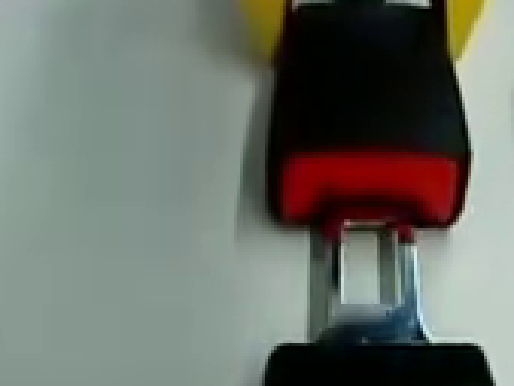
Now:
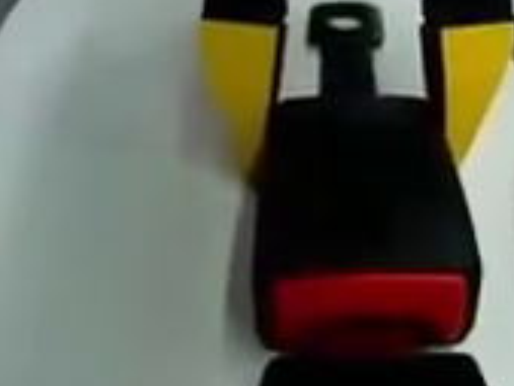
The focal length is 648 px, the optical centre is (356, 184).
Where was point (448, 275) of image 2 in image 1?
[442, 159]
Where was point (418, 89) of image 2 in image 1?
out of view
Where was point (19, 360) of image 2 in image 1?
[46, 239]
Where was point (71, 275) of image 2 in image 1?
[96, 162]
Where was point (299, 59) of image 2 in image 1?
out of view
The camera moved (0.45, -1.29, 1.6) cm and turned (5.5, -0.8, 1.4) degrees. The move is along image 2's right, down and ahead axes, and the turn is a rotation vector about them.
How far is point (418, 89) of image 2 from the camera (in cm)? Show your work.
Match in image 1: out of view, so can't triangulate
Depth ≈ 22.8 cm
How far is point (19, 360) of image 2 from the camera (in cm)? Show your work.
Match in image 1: (46, 239)
Lens distortion: too large to triangulate
Depth ≈ 15.2 cm
